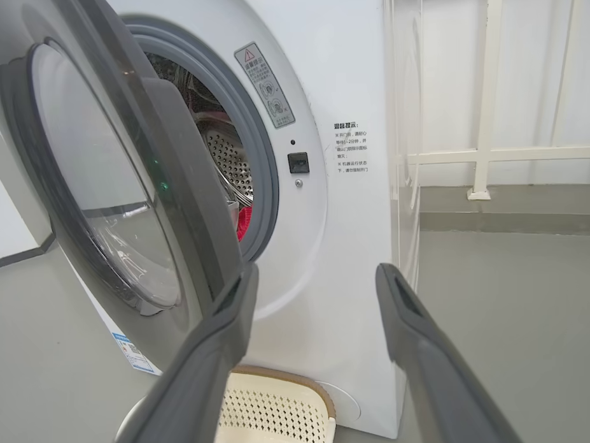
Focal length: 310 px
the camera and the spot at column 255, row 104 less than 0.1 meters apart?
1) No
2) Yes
1
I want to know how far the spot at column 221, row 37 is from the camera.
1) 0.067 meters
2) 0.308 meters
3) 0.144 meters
2
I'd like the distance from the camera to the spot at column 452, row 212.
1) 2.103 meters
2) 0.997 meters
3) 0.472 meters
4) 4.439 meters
2
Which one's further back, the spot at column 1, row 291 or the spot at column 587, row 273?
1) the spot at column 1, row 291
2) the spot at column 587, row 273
1
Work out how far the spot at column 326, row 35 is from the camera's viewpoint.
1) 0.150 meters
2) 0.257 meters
2
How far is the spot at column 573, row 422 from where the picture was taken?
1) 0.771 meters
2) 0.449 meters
2
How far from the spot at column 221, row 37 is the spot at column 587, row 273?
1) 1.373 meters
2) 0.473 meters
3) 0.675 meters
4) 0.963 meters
4
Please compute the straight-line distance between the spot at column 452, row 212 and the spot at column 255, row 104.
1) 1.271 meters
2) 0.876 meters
2
